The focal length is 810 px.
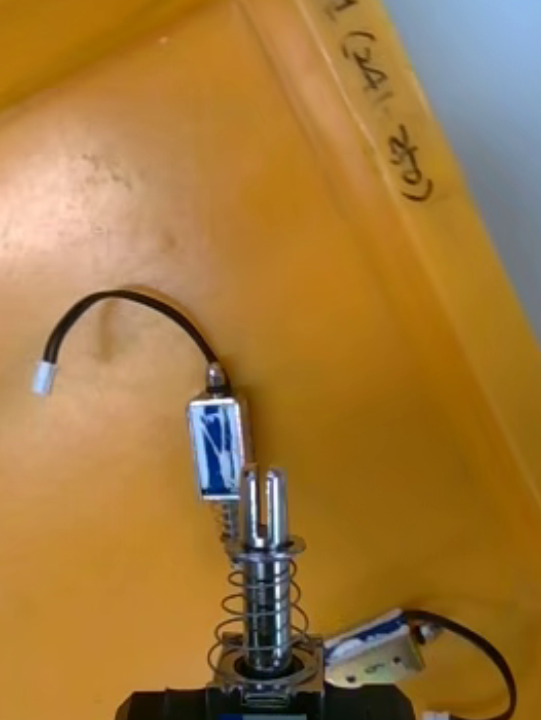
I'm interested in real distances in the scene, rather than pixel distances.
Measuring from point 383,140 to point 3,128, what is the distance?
121 millimetres

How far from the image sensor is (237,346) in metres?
0.244

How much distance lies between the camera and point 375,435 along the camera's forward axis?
0.249 meters

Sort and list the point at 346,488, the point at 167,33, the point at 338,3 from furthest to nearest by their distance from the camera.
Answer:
the point at 346,488
the point at 167,33
the point at 338,3

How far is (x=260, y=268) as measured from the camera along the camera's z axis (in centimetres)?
23.9

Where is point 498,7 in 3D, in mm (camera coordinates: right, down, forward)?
(66, -102, 230)

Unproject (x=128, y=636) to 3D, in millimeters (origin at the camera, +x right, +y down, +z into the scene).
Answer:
(-45, 88, 259)

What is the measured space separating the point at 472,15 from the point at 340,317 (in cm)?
9.6

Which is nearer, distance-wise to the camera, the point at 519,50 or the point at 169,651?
the point at 519,50

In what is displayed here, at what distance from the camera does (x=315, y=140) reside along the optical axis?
0.759 ft

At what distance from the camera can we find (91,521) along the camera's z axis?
0.253 metres

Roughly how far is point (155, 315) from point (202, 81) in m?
0.070

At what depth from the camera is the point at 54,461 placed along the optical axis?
0.818ft

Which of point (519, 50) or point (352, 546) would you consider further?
point (352, 546)

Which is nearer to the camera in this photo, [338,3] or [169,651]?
[338,3]

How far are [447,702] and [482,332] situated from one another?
0.146 meters

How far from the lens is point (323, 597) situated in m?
0.257

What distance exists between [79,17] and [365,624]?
19.5cm

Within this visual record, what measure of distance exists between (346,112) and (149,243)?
8.8 cm

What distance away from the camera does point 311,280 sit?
0.240 meters

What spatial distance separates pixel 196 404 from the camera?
232 mm

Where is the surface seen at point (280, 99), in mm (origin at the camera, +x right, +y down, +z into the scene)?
(3, -75, 231)

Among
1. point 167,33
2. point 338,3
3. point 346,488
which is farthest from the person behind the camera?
point 346,488
